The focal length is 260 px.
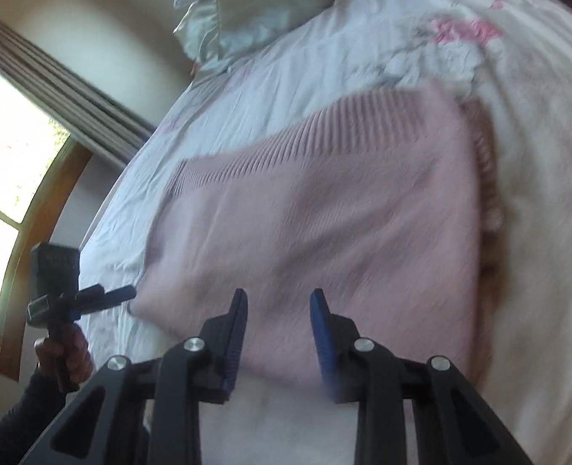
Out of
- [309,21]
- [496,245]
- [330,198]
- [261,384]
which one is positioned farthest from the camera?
[309,21]

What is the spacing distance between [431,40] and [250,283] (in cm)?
39.1

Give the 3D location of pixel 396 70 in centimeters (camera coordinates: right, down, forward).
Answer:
(14.0, -20.1, 25.5)

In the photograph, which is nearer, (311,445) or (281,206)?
(311,445)

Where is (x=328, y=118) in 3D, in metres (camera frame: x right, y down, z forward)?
(0.049, -0.129, 0.271)

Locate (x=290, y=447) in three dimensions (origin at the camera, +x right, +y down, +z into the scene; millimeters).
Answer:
(5, 161, 145)

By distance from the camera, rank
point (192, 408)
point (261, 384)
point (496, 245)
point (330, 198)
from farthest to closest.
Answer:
point (330, 198), point (261, 384), point (496, 245), point (192, 408)

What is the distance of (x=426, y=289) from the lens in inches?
5.73

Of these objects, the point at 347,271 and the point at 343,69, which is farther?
the point at 343,69

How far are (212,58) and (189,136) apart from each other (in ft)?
1.555

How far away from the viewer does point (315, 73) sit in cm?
36.2

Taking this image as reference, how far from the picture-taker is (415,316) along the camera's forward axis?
142 mm

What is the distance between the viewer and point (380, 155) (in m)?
0.213

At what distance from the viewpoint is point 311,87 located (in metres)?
0.349

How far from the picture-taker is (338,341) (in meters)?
0.081

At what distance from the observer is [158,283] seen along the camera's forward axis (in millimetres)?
343

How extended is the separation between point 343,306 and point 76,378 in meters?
0.361

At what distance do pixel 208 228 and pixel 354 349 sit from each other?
28.2cm

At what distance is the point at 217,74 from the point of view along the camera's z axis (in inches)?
32.49

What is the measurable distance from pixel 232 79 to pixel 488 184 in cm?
68.6

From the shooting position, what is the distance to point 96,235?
661 millimetres

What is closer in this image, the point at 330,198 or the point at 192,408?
the point at 192,408

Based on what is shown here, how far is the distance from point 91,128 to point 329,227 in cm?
150.2
